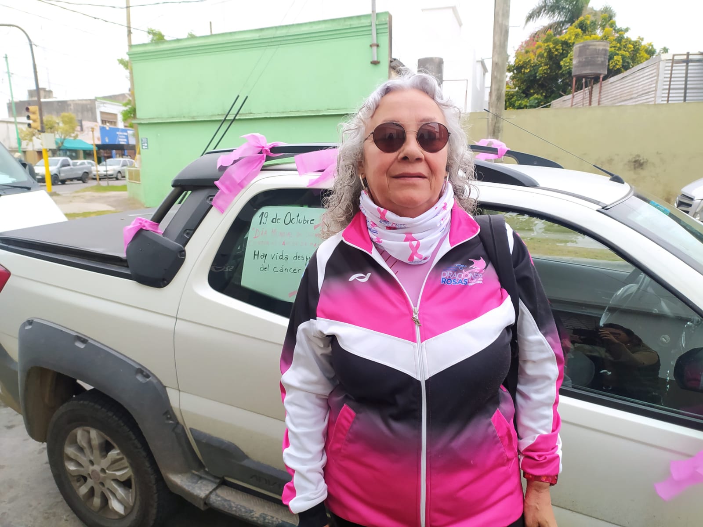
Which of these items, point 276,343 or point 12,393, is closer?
point 276,343

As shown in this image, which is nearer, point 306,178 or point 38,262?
point 306,178

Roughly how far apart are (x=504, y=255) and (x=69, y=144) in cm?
4988

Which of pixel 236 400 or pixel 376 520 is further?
pixel 236 400

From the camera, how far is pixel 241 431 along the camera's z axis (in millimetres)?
2035

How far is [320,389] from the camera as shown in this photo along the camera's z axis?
1.35 metres

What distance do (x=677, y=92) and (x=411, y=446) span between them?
50.3 ft

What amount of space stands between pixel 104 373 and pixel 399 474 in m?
1.53

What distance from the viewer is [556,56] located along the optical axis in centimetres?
2255

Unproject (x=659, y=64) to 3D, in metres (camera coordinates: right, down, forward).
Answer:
(8.07, -5.22, 13.05)

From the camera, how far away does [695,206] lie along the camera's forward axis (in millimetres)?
5297

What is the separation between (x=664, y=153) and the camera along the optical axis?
416 inches

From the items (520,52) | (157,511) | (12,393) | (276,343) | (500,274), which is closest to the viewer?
(500,274)

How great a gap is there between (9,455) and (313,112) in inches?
375

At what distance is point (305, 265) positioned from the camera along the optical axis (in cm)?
201

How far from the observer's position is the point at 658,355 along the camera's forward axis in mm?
1643

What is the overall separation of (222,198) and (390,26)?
32.2 ft

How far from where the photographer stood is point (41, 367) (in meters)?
2.44

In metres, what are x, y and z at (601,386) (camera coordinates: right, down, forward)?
(0.83, 0.41, 1.66)

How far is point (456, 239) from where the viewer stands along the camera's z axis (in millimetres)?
1297

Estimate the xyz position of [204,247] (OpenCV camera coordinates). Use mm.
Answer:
(-607, -65, 2066)

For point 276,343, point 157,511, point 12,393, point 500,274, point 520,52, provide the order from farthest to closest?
point 520,52, point 12,393, point 157,511, point 276,343, point 500,274

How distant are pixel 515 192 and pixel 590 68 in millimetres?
16923
